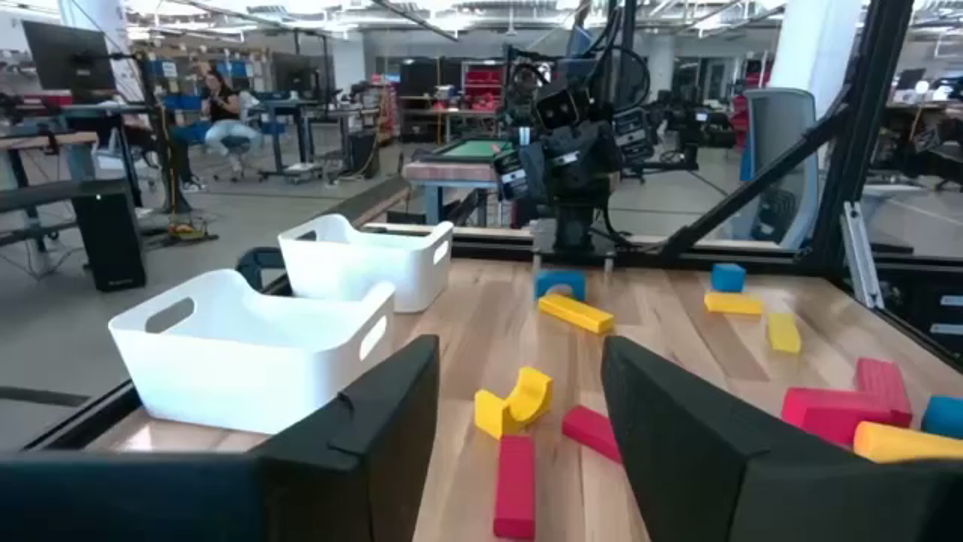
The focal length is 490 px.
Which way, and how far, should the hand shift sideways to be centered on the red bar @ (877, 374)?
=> 31.4 centimeters right
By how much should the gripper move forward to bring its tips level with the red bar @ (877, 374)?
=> 25.2 centimeters
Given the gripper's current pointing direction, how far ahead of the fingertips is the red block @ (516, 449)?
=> 17.7 centimeters
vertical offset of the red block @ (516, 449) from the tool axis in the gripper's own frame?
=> 17.1 centimeters down
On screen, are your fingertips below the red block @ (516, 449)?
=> no
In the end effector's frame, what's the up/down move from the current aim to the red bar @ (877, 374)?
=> 15.7 centimeters down
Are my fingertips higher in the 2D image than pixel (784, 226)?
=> no
